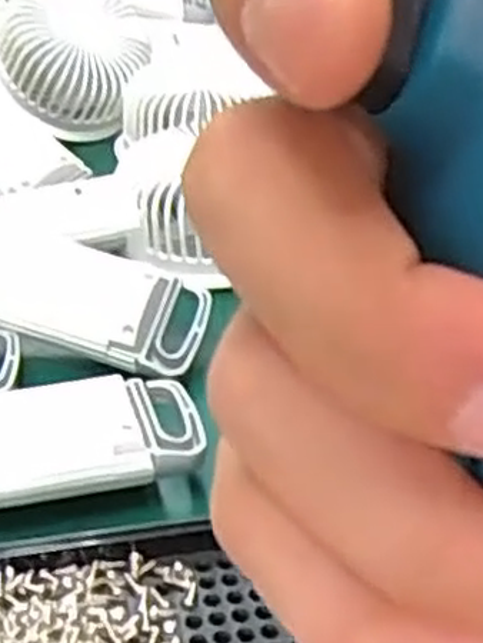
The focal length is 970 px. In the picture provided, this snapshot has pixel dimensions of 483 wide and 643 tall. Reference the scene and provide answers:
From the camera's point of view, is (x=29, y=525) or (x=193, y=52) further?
(x=193, y=52)

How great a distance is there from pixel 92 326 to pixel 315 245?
0.247 meters

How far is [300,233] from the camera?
0.331 feet

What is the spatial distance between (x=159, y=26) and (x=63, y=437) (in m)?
0.316

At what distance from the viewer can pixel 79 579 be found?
0.253 meters

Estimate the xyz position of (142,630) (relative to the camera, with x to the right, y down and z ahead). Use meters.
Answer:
(-0.025, 0.077, 0.241)

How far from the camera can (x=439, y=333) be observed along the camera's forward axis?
95 mm

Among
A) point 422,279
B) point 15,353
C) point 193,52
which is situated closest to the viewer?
point 422,279

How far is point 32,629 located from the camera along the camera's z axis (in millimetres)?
232

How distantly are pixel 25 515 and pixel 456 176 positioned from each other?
8.37 inches

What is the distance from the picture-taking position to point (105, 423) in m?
0.287

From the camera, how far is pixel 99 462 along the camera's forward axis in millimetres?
280

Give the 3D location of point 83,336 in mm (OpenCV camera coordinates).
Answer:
(-56, 5, 338)

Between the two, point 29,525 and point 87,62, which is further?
point 87,62

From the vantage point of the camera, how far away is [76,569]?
256 millimetres

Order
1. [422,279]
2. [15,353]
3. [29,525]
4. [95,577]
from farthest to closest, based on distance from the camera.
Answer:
1. [15,353]
2. [29,525]
3. [95,577]
4. [422,279]

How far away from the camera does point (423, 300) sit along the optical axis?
96 millimetres

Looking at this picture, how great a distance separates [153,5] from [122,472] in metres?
0.343

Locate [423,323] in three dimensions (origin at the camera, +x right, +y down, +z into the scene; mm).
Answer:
(18, 0, 96)

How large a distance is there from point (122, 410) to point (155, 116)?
0.222 metres

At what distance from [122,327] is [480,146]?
25.1cm

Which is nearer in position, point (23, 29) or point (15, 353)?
point (15, 353)

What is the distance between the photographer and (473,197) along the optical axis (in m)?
0.100
